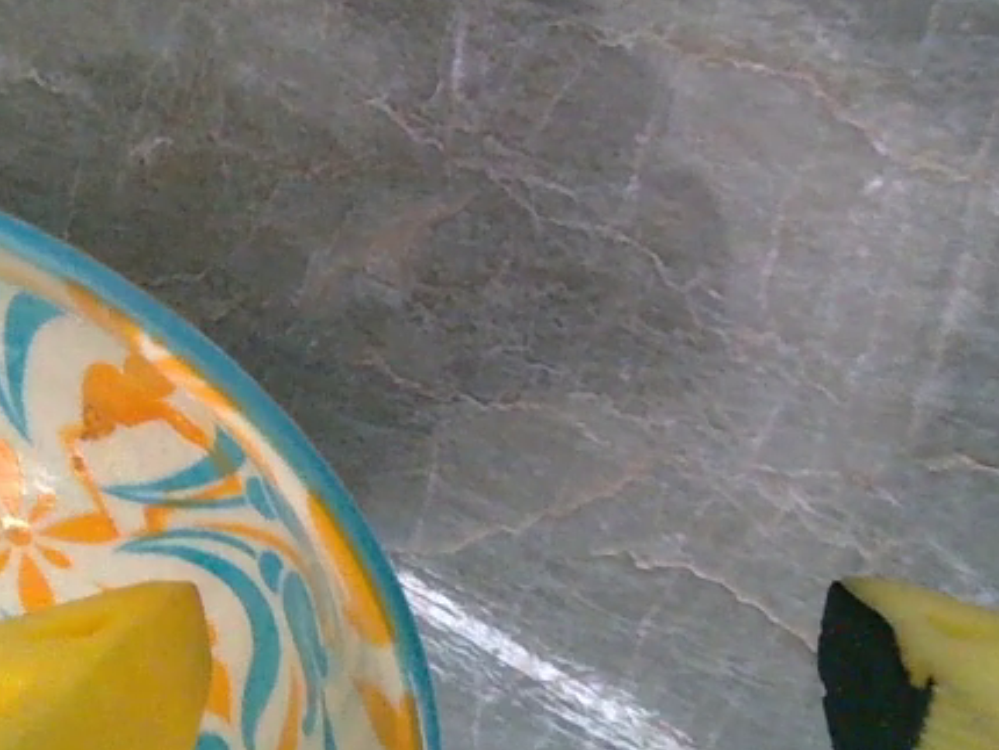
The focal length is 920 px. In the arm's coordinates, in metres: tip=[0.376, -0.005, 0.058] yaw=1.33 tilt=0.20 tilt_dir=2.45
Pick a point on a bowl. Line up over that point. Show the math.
Bowl: pixel (12, 500)
Where the gripper would land: (478, 444)
Offset right in the picture ~ -0.062 m
Offset up in the picture ~ 0.001 m
Picture right, in the arm's axes = (cos(yaw), sin(yaw)) = (cos(1.33), sin(1.33)) = (0.238, 0.971)
Picture up, in the arm's axes = (-sin(yaw), cos(yaw)) = (-0.971, 0.238)
Move = offset right * picture right + offset up * picture up = -0.062 * (0.238, 0.971) + 0.001 * (-0.971, 0.238) = (-0.016, -0.060) m
Goal = tip + move = (0.376, -0.005) + (-0.016, -0.060) = (0.360, -0.065) m
Length of the move = sqrt((-0.016)**2 + (-0.060)**2) = 0.062 m
Lined up to begin with (within 0.02 m)? 0.062 >= 0.02, so no
